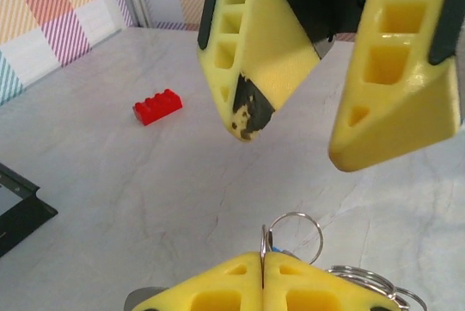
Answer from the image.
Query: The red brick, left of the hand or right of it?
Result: Left
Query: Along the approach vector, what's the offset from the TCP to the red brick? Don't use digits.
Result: Forty centimetres
